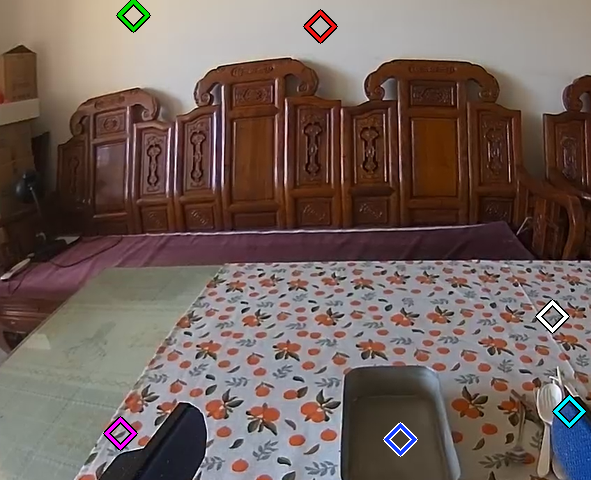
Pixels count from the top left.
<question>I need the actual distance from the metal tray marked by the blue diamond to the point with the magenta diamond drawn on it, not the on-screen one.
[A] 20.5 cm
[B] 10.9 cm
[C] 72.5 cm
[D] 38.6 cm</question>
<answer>[D] 38.6 cm</answer>
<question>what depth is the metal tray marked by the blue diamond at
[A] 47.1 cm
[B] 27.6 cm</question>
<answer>[A] 47.1 cm</answer>
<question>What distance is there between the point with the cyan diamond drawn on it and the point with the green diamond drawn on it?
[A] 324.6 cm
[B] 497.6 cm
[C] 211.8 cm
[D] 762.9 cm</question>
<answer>[C] 211.8 cm</answer>
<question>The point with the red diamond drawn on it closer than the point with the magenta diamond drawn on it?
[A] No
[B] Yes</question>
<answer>[A] No</answer>
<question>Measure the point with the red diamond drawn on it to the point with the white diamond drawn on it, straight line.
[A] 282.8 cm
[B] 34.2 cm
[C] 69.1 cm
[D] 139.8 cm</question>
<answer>[D] 139.8 cm</answer>
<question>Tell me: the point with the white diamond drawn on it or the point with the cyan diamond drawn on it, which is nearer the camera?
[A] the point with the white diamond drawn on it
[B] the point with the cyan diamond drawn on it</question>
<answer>[B] the point with the cyan diamond drawn on it</answer>
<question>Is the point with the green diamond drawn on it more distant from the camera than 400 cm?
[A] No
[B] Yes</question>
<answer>[A] No</answer>
